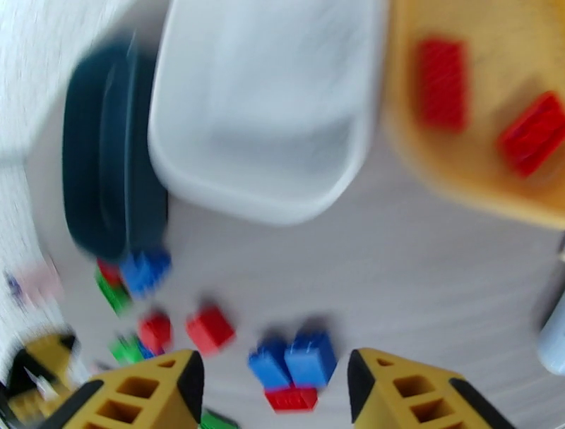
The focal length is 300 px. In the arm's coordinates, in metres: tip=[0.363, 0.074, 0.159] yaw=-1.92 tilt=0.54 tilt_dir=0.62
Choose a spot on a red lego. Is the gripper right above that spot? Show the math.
Red lego: pixel (442, 58)
Spot straight below the gripper: (368, 250)
Gap right in the image: about 0.056 m
Gap up in the image: about 0.138 m
Image right, in the arm's axes = (cos(yaw), sin(yaw)) = (cos(-1.92), sin(-1.92)) = (-0.342, -0.940)
Image up, in the arm's axes = (-sin(yaw), cos(yaw)) = (0.940, -0.342)
Move = gap right * image right + gap up * image up = 0.056 * (-0.342, -0.940) + 0.138 * (0.940, -0.342) = (0.111, -0.100) m
Target = tip + move = (0.363, 0.074) + (0.111, -0.100) = (0.474, -0.026) m
Length of the move = sqrt(0.111^2 + (-0.100)^2) = 0.149 m
Lined up (within 0.02 m)? 0.149 >= 0.02, so no
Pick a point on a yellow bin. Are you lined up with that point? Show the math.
Yellow bin: pixel (498, 89)
Spot straight below the gripper: (368, 250)
Gap right in the image: about 0.102 m
Gap up in the image: about 0.126 m
Image right, in the arm's axes = (cos(yaw), sin(yaw)) = (cos(-1.92), sin(-1.92)) = (-0.342, -0.940)
Image up, in the arm's axes = (-sin(yaw), cos(yaw)) = (0.940, -0.342)
Move = gap right * image right + gap up * image up = 0.102 * (-0.342, -0.940) + 0.126 * (0.940, -0.342) = (0.084, -0.139) m
Target = tip + move = (0.363, 0.074) + (0.084, -0.139) = (0.447, -0.065) m
Length of the move = sqrt(0.084^2 + (-0.139)^2) = 0.162 m
Lined up (within 0.02 m)? 0.162 >= 0.02, so no
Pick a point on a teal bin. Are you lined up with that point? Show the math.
Teal bin: pixel (114, 195)
Spot straight below the gripper: (368, 250)
Gap right in the image: about -0.309 m
Gap up in the image: about 0.033 m
Image right, in the arm's axes = (cos(yaw), sin(yaw)) = (cos(-1.92), sin(-1.92)) = (-0.342, -0.940)
Image up, in the arm's axes = (-sin(yaw), cos(yaw)) = (0.940, -0.342)
Move = gap right * image right + gap up * image up = -0.309 * (-0.342, -0.940) + 0.033 * (0.940, -0.342) = (0.137, 0.279) m
Target = tip + move = (0.363, 0.074) + (0.137, 0.279) = (0.500, 0.353) m
Length of the move = sqrt(0.137^2 + 0.279^2) = 0.311 m
Lined up (within 0.02 m)? 0.311 >= 0.02, so no
